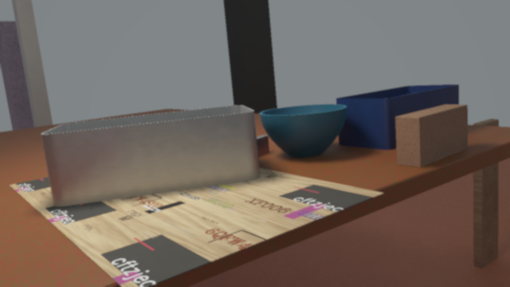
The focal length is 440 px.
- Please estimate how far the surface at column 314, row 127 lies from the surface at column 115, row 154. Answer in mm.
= 316
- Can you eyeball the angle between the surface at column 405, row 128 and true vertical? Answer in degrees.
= 0
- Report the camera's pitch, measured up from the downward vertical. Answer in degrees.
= 80
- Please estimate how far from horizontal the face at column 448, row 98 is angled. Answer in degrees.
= 90
